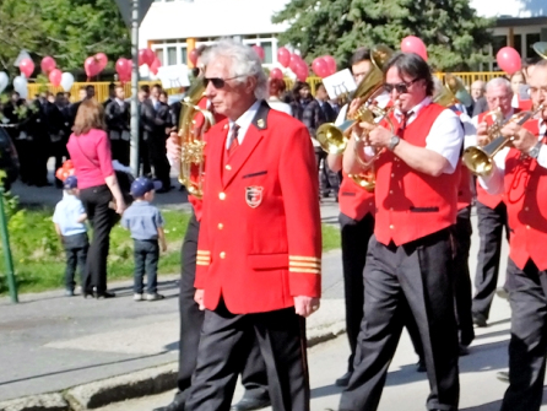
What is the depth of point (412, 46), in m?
11.297
